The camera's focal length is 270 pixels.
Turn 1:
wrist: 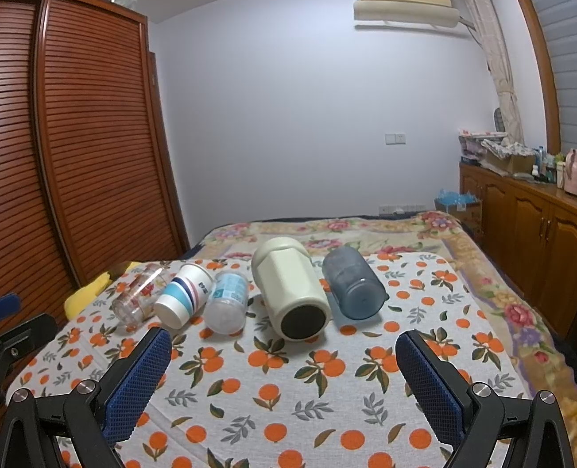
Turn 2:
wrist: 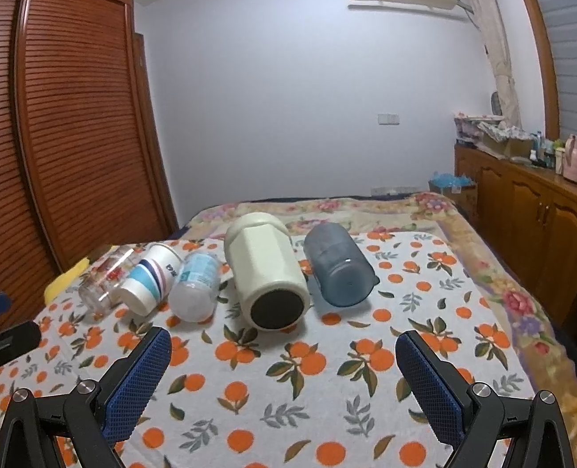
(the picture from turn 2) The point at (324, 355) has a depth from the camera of 9.4 inches.
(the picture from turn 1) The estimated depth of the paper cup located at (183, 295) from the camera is 13.9 inches.
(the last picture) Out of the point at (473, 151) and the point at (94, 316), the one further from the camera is the point at (473, 151).
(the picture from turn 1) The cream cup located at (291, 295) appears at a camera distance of 11.5 inches.
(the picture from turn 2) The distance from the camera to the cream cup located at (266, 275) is 9.9 inches.
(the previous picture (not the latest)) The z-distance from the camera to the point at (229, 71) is 77.6 inches.
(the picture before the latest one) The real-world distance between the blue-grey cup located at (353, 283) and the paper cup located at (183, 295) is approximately 9.0 inches.
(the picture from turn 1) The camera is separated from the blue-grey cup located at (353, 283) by 12.6 inches.
